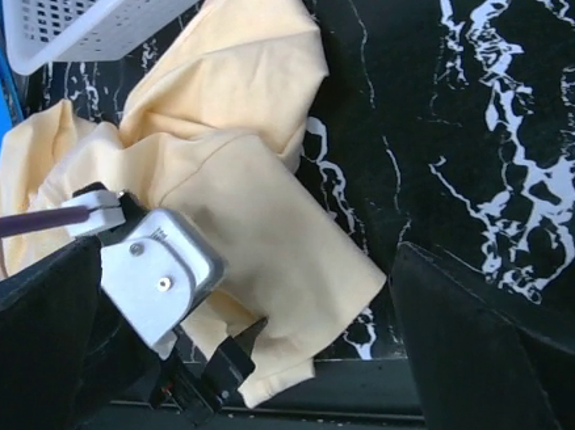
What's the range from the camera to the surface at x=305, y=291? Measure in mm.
339 millimeters
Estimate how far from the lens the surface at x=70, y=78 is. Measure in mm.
595 millimeters
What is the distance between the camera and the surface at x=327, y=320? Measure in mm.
344 millimeters
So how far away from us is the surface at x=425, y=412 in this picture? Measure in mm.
127 millimeters
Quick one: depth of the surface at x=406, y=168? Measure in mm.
351 millimeters
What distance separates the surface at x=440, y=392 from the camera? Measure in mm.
117 millimeters
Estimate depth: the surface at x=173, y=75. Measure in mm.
386 millimeters
